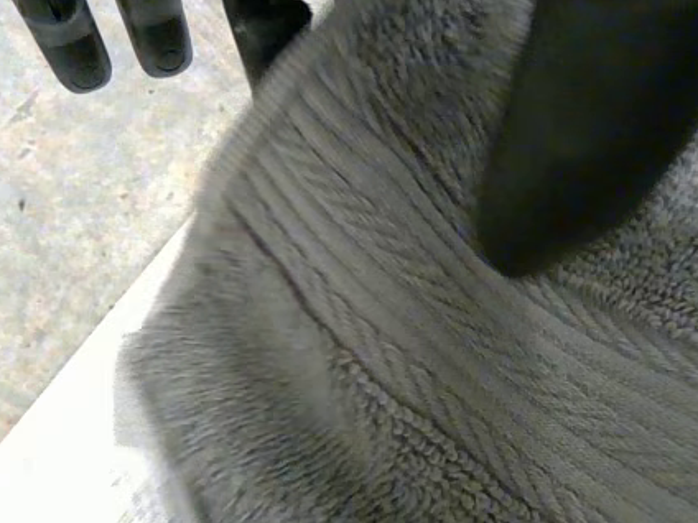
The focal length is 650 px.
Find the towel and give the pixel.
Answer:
[484, 431]

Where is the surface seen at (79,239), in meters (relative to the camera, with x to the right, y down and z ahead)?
(-0.204, -0.017, 0.491)

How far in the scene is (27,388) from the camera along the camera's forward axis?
47.8cm

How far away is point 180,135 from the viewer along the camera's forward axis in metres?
0.525

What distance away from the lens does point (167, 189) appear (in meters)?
0.521

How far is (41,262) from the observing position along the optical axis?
479mm

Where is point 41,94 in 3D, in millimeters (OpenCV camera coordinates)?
(-226, -123, 474)

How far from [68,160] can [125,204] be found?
0.053m

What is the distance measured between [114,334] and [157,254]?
0.078 meters

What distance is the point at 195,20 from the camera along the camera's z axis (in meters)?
0.526

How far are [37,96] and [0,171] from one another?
61 millimetres

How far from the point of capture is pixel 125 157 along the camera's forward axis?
0.504 meters

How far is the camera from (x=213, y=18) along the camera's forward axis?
53.3cm

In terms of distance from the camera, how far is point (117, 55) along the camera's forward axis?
49.7cm
